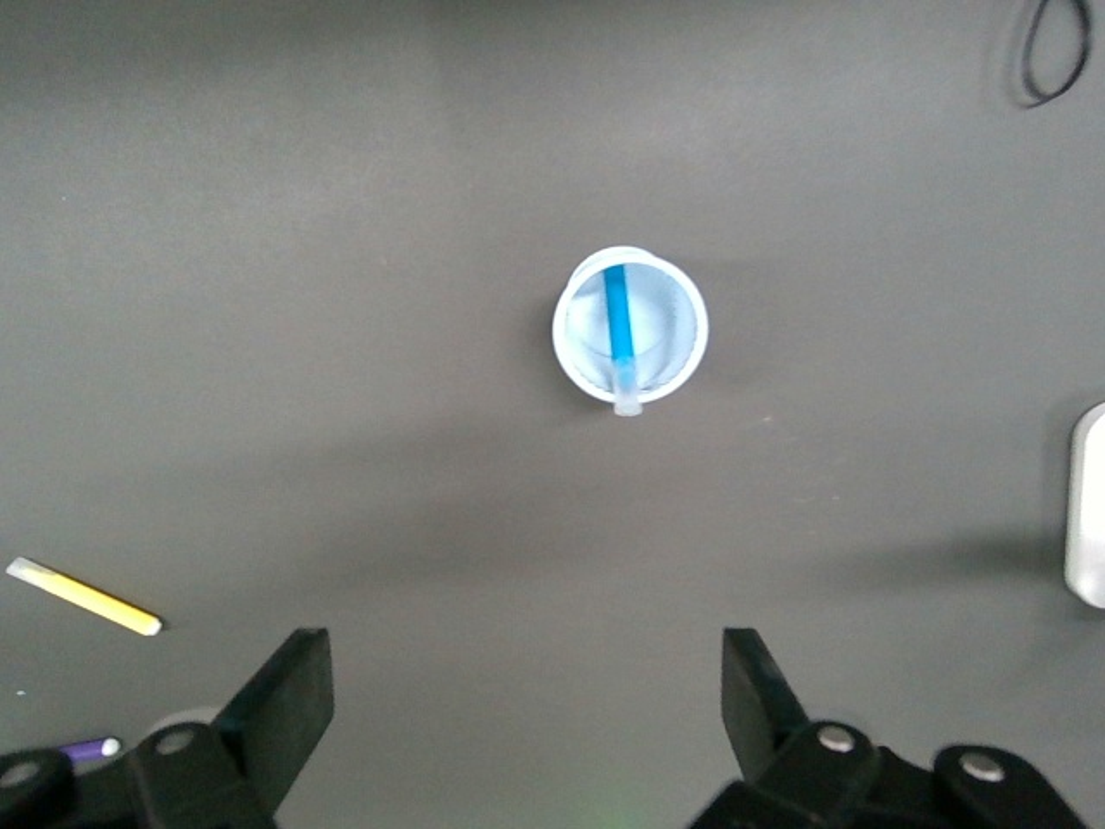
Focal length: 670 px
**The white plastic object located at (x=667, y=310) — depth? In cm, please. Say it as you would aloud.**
Forty-nine centimetres

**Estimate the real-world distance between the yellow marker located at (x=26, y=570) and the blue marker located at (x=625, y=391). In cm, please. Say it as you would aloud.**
Fifty-six centimetres

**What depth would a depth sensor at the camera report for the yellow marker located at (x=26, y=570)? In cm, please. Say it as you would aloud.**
Fifty-eight centimetres

